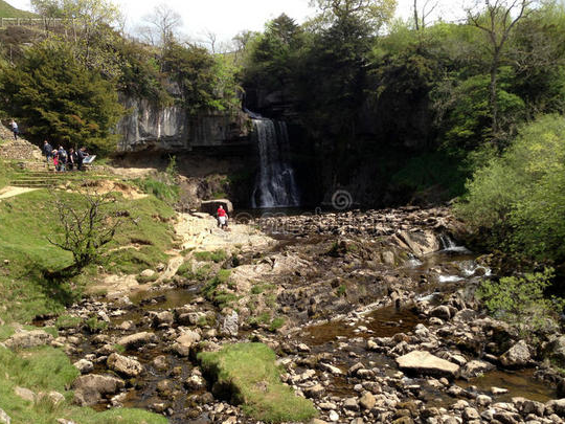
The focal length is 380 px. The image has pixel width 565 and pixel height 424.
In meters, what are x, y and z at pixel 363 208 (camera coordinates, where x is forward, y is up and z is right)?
(41.65, 0.35, 8.91)

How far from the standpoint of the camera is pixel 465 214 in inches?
915

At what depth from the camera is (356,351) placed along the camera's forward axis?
1177cm

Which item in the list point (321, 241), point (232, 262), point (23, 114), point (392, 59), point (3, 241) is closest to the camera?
point (3, 241)

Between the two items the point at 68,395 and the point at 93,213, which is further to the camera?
the point at 93,213

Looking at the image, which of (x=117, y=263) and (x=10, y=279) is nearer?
(x=10, y=279)

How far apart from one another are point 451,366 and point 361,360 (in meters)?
2.44

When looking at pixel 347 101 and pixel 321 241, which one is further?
pixel 347 101

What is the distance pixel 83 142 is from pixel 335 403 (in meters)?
28.6

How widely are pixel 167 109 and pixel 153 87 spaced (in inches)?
116

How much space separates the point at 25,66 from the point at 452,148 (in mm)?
37261

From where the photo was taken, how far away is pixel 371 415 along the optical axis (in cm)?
837

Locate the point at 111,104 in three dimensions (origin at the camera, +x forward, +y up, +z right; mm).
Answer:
(32328, 9041, -14330)

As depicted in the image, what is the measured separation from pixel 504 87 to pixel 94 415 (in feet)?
122

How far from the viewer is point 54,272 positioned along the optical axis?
1516cm

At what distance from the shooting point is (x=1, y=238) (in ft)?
54.7

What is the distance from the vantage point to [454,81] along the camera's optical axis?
36.8 metres

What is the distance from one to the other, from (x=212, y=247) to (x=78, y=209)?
25.1ft

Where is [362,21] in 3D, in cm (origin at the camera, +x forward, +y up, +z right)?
(4377, 2195, 924)

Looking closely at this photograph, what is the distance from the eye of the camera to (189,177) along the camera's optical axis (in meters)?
47.1

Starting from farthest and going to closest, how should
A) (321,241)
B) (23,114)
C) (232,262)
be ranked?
(23,114) → (321,241) → (232,262)

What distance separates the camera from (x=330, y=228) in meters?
28.1

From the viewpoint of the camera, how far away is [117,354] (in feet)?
34.9
